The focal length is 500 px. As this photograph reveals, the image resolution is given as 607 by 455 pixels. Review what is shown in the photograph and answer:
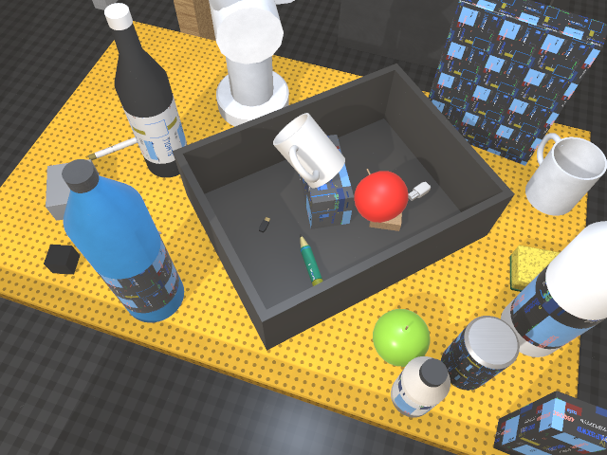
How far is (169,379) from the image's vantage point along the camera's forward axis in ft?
4.48

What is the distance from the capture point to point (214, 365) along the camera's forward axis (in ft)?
2.31

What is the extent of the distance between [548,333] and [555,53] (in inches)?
15.18

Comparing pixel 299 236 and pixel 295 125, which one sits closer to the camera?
pixel 295 125

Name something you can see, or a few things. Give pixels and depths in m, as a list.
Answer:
- can [481, 352]: 0.596 m
- bottle [145, 96]: 0.703 m
- mug [558, 184]: 0.779 m

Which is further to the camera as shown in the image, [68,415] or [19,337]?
[19,337]

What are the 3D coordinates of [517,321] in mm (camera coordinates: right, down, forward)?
(293, 129, 687)

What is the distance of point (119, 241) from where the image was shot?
537mm

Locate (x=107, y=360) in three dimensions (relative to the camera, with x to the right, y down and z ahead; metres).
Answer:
(-0.541, 0.368, 1.388)

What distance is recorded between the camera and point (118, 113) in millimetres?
937

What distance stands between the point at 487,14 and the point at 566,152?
27.0 cm

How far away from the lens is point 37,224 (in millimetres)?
815

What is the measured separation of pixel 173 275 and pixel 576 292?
1.638ft

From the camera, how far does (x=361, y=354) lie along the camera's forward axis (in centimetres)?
71.6

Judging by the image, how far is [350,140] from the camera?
90.9 cm

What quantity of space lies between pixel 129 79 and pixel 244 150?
0.663 feet

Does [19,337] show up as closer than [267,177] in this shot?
No

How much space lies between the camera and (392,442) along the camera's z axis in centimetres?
129.4
